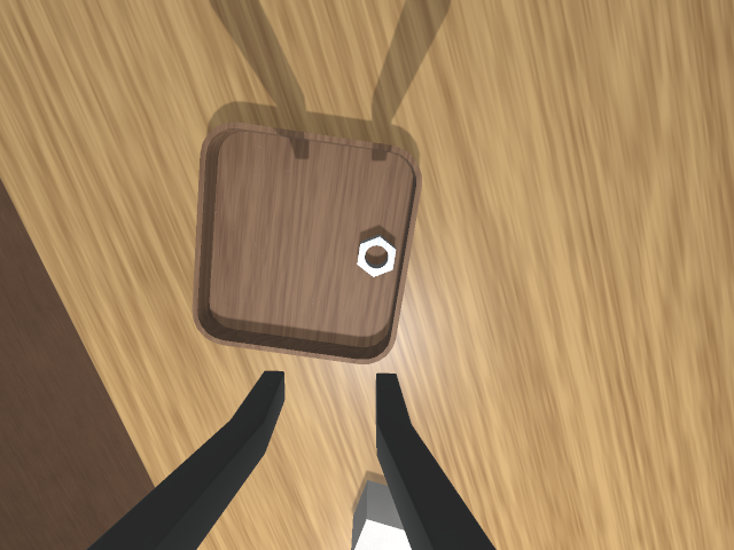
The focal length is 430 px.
Question: What's the z-distance of the nut @ (382,266) from the camera, in cm? A rough figure will do. Digits only.
Answer: 23

Question: Length of the straight line joining the spot at pixel (173,319) and the block @ (377,521), in cm? A rough figure will do. Digits only.
Answer: 17

Question: At what distance from the camera does the block @ (377,521) appear, in cm? A rough figure will do. Digits only.
Answer: 25

Question: From this vantage point, how far off is the tray @ (301,242), in cm? A rough figure will do. Digits only.
Answer: 24

Question: Between the nut @ (382,266) and the tray @ (301,242), what's the distance, in cm? A rough figure will do. Digits only.
Answer: 5

Question: Need to know the nearer one: the spot at pixel (91,444) or the spot at pixel (438,371).
Answer: spot at pixel (438,371)

